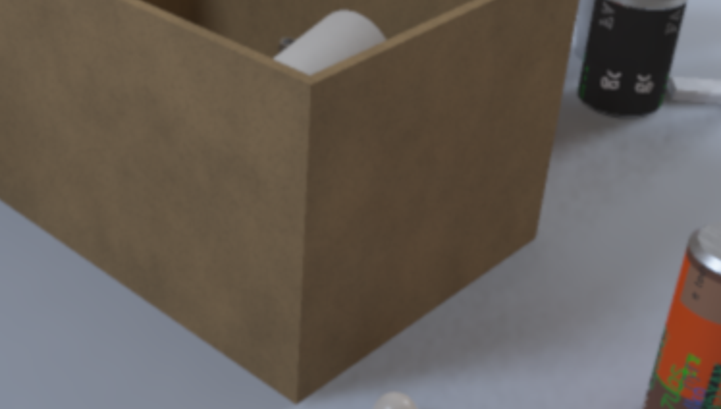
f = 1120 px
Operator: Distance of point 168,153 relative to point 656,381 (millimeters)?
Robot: 316
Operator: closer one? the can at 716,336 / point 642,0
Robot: can at 716,336
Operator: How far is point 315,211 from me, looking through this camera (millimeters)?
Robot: 622
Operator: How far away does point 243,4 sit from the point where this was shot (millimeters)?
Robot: 966
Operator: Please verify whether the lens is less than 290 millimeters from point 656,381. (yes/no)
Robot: No.
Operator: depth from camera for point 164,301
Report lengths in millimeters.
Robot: 750
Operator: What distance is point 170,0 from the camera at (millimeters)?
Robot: 989
